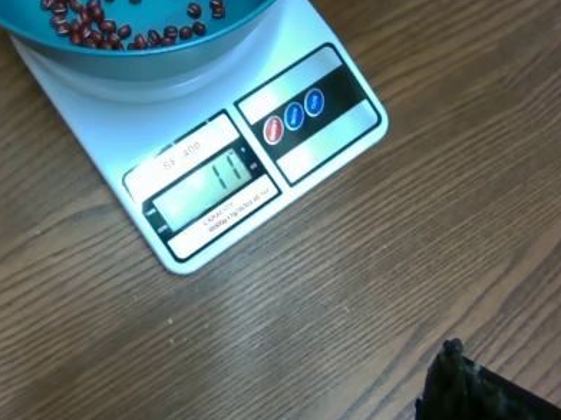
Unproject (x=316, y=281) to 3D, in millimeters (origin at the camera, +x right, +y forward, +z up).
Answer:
(19, 267, -40)

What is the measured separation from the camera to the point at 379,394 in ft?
0.87

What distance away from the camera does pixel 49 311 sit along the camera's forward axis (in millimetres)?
233

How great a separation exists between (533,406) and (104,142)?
0.697 ft

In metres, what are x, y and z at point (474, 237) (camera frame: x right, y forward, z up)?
(0.112, 0.291, -0.016)

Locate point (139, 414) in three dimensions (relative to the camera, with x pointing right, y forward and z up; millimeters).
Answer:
(-73, 235, -107)

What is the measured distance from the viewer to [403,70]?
0.30 meters

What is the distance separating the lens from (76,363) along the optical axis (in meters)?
0.23

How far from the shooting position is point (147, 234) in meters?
0.23

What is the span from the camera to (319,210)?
27.4cm

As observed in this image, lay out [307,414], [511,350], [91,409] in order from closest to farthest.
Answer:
[91,409] → [307,414] → [511,350]

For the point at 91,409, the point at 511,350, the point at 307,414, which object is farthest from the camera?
the point at 511,350

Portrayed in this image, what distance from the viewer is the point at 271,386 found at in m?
0.25

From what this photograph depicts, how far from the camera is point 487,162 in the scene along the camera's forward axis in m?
0.30

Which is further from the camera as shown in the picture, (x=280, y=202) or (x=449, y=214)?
(x=449, y=214)

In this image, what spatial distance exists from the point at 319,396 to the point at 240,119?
15.5 centimetres

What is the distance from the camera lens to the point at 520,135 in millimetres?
309

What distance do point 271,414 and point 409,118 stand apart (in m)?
0.19

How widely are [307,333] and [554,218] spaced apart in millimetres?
167

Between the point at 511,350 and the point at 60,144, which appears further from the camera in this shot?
the point at 511,350

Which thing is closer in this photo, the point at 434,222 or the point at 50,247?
the point at 50,247

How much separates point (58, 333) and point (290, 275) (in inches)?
5.10

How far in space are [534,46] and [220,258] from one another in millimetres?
244
